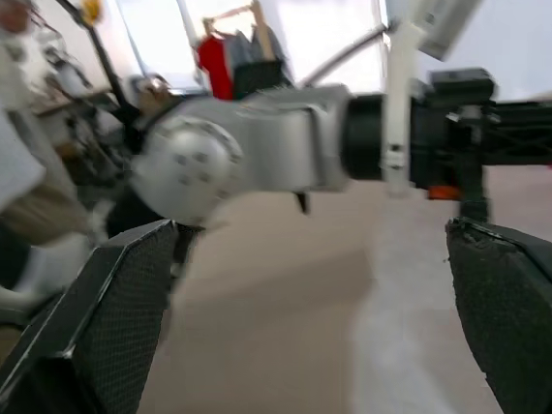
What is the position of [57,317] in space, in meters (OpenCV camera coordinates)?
(-0.035, 0.018, 0.060)

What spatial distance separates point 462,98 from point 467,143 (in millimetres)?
21

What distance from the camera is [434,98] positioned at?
0.585 feet

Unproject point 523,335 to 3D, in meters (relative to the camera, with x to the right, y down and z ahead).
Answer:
(0.044, 0.023, 0.068)

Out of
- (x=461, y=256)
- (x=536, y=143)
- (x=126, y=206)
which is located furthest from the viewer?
(x=126, y=206)

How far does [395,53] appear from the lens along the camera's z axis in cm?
18.2

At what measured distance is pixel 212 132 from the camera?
0.21 m

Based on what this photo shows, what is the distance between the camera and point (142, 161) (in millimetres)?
231

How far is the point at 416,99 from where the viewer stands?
0.607ft

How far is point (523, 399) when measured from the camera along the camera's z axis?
6.8cm

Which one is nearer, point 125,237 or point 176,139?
point 125,237

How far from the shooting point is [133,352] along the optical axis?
72 millimetres

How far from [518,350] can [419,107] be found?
0.457 ft

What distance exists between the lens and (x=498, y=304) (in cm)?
7.6

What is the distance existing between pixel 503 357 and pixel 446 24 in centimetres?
16.1

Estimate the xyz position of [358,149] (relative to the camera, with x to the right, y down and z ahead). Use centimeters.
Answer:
(4.3, -3.0, 20.0)

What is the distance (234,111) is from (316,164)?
0.06 meters

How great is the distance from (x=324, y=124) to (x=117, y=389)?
161 millimetres

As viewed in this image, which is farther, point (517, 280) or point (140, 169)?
point (140, 169)

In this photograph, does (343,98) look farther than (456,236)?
Yes

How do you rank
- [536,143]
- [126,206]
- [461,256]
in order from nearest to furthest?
[461,256] < [536,143] < [126,206]

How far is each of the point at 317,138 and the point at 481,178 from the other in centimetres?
8.2

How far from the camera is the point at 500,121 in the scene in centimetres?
17.5
